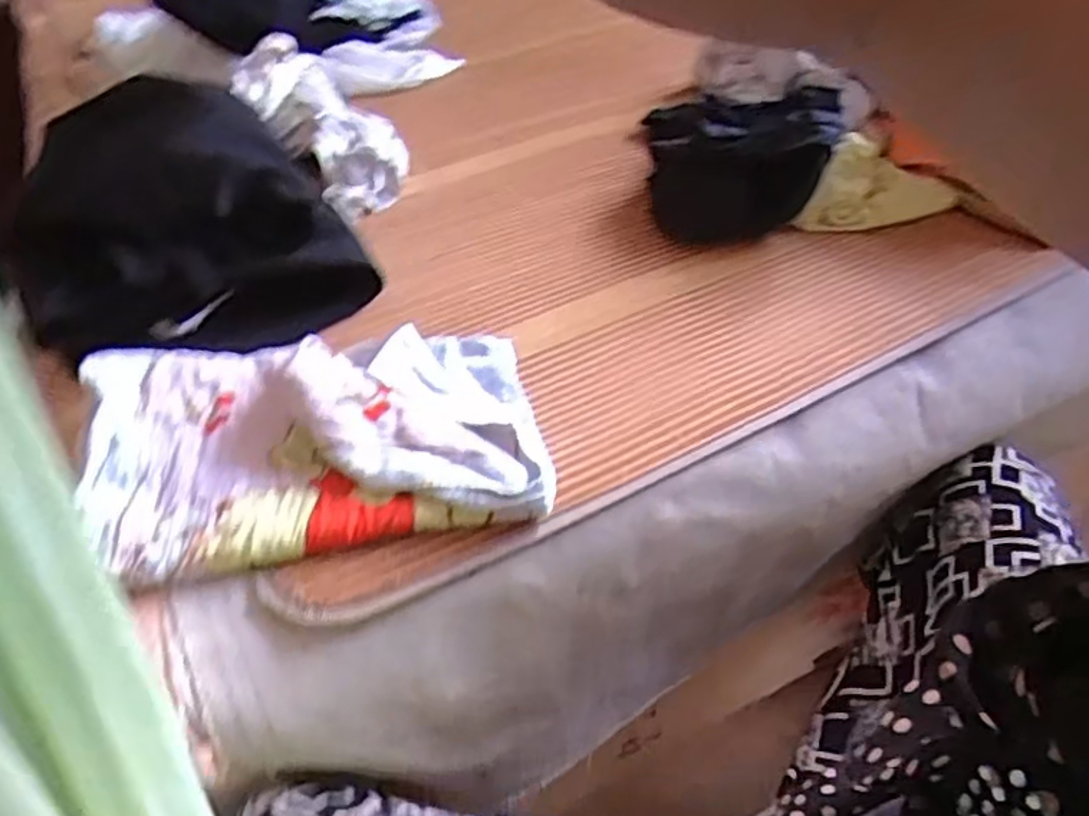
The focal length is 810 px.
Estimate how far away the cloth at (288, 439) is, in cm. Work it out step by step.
Endpoints: (75, 494), (546, 444)
Actual size ≈ 33.1 cm
Apparent size = sqrt((546 - 75)^2 + (494 - 444)^2) = 474 px
Depth = focal length * actual size / apparent size = 810 * 33.1 / 474 = 56.6 cm
